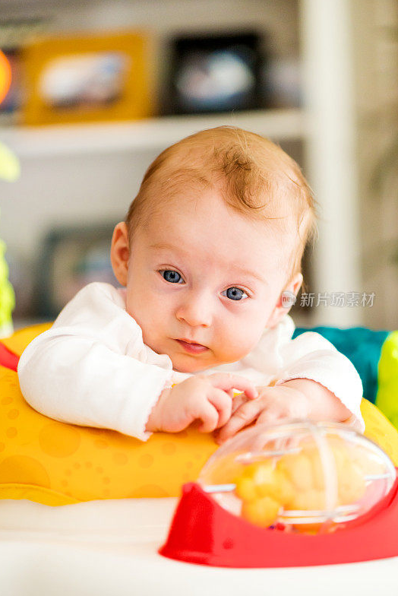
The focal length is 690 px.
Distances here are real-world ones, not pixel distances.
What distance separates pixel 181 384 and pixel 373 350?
0.45 meters

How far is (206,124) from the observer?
2331mm

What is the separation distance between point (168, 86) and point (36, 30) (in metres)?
0.57

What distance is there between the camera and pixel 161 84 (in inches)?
97.1

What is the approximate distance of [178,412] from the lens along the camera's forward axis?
22.2 inches

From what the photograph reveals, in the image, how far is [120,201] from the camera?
269 cm

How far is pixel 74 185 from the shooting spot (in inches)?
106

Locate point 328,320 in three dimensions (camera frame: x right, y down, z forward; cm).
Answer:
(42, 7, 228)

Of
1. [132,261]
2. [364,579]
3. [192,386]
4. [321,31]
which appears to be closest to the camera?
[364,579]

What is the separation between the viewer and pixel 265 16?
249cm

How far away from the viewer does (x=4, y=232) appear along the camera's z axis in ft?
8.89

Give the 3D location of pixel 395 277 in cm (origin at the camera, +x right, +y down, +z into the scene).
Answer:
(66, -7, 235)

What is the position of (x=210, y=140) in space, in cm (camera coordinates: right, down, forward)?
(1, -17, 73)

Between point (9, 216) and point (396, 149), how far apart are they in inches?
57.6

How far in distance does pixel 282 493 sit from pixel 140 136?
203 centimetres

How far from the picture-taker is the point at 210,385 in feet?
1.89

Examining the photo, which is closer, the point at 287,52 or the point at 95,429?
the point at 95,429

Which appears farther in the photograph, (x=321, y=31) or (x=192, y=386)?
(x=321, y=31)

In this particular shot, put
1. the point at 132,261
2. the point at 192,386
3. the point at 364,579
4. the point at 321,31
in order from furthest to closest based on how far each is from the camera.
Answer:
the point at 321,31
the point at 132,261
the point at 192,386
the point at 364,579

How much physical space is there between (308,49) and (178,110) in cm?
48

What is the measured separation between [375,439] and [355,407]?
4cm

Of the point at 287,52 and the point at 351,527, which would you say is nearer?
the point at 351,527

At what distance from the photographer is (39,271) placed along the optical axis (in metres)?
2.59
